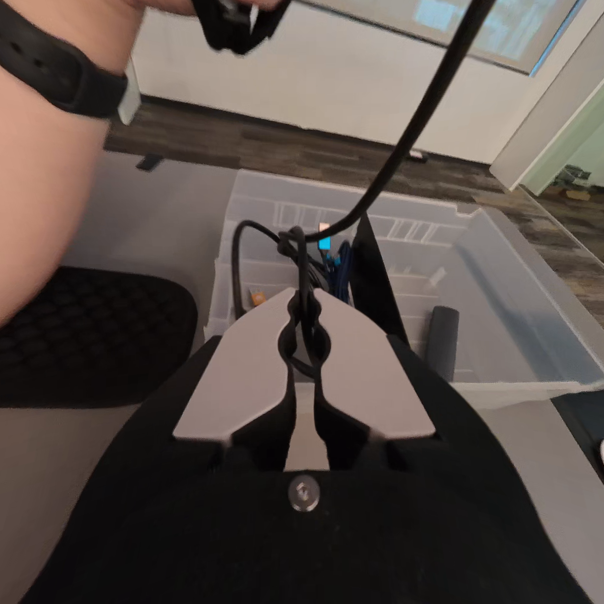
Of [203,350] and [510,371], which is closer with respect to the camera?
[203,350]

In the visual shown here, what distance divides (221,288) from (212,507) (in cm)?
20.6

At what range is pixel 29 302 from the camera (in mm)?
230

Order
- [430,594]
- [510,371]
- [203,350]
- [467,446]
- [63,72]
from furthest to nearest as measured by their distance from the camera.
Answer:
[510,371] > [63,72] > [203,350] > [467,446] > [430,594]

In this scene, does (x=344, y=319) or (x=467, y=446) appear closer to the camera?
(x=467, y=446)

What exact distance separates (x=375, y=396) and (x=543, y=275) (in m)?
0.54

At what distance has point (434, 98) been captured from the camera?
0.09 meters

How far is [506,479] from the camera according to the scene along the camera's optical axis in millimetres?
54

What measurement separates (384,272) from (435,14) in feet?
9.32

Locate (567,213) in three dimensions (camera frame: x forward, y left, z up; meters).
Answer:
(2.594, -2.631, 0.868)

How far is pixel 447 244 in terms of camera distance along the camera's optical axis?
0.34 meters

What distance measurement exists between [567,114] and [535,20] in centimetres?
74.1

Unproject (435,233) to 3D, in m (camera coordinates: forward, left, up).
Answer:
(0.325, -0.165, 0.084)

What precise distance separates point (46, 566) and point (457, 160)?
3615mm

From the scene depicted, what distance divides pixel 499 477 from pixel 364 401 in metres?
0.03

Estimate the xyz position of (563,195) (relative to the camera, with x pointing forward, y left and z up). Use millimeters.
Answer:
(2859, -2848, 1150)

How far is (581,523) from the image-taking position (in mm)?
219

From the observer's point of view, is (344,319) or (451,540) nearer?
(451,540)

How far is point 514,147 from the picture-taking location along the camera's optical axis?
2.60 m

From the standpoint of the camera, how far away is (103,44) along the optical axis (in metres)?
0.12

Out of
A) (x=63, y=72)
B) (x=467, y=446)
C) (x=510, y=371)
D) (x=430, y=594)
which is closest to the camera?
(x=430, y=594)

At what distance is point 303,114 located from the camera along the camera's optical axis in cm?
232.3

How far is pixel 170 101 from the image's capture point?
2.19m
